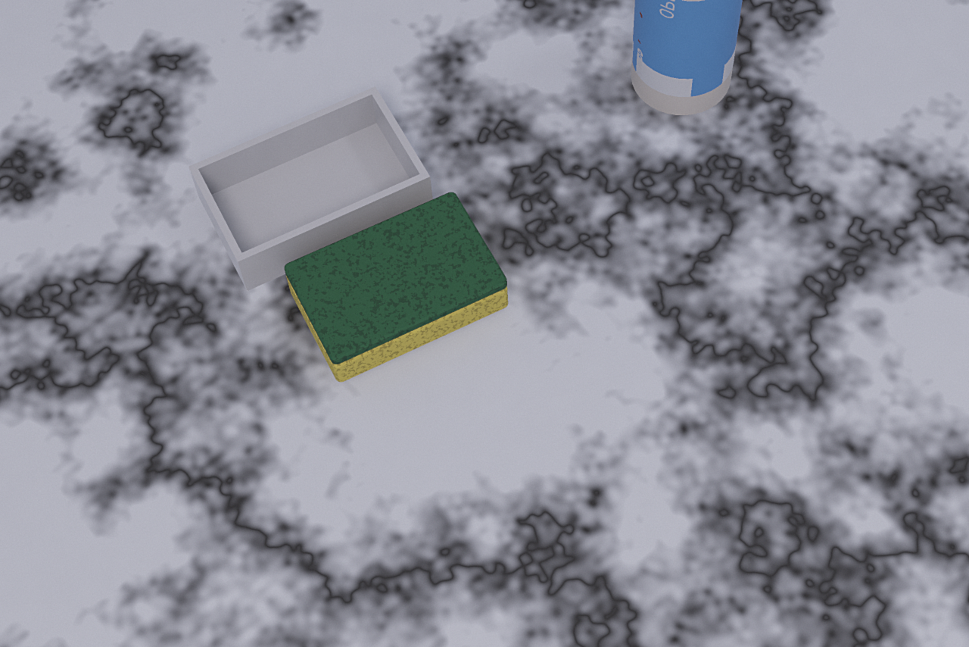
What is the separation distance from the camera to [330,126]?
816mm

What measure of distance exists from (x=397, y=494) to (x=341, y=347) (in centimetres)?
7.1

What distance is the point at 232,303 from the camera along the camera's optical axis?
786mm

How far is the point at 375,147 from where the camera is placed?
32.44 inches

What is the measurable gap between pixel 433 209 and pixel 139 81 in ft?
0.609

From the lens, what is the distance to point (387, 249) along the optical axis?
76.9cm

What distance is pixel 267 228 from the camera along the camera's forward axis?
803 mm

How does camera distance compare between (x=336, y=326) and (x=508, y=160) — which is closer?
(x=336, y=326)

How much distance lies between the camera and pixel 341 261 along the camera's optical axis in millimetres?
767

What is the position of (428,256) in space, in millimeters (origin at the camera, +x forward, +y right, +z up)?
(766, -26, 31)

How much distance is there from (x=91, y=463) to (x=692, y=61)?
0.338 meters

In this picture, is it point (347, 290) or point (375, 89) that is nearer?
point (347, 290)

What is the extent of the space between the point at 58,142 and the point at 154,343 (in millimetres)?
132

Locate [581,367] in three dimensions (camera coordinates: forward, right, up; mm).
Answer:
(761, 44, -20)

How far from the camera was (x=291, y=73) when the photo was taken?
85.3 cm

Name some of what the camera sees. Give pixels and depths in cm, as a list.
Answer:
- sponge (397,285): 75.9 cm

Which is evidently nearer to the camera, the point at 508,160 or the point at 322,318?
the point at 322,318

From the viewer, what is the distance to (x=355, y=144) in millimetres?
825
